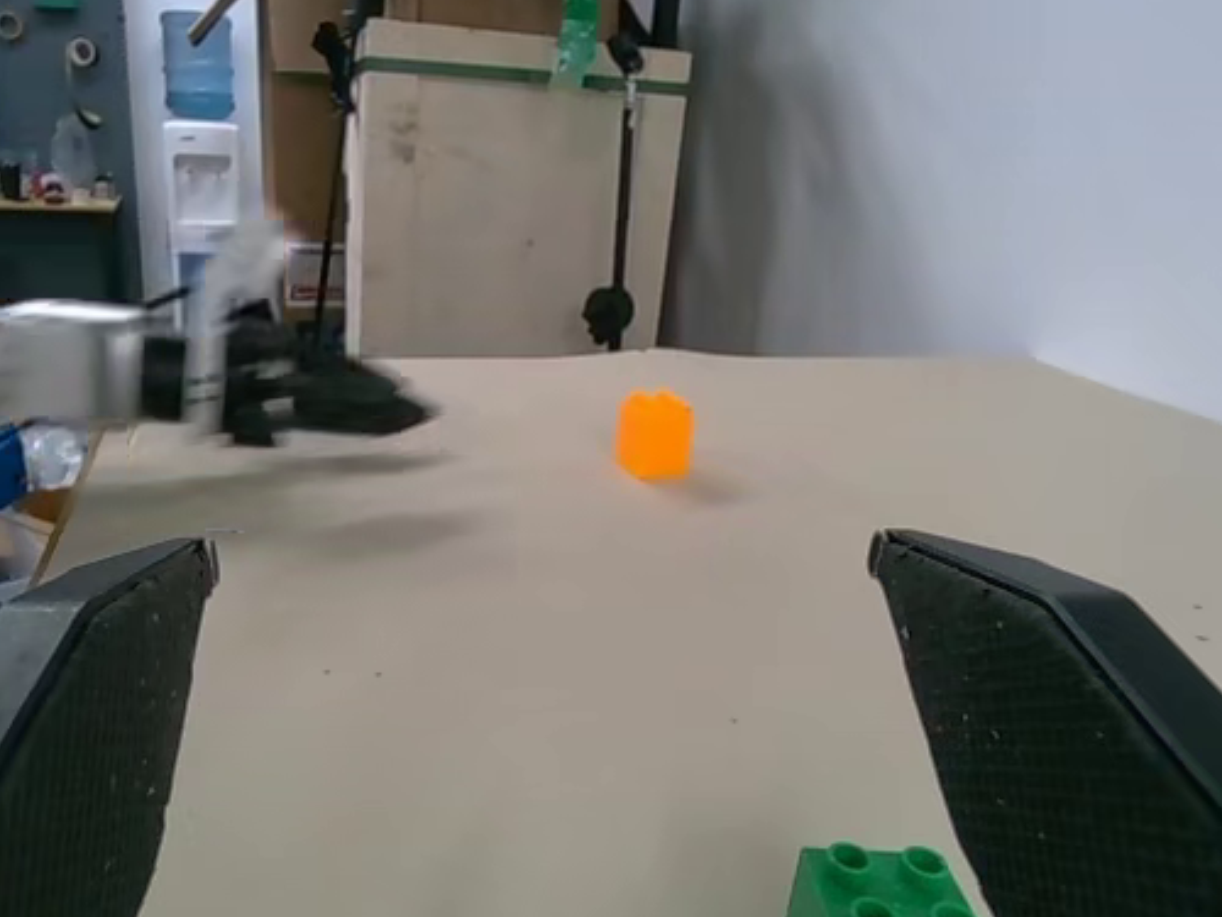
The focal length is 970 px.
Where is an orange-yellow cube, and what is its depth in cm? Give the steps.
Location: (656, 419)
Edges: (654, 392), (654, 480)
Apparent size = 480 - 392 = 88 px
Real size ≈ 4.7 cm
Distance from the camera = focal length · real size / apparent size = 970 · 4.7 / 88 = 51.8 cm
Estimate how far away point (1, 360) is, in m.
0.414
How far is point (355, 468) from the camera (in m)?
0.512
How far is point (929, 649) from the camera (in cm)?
9.4
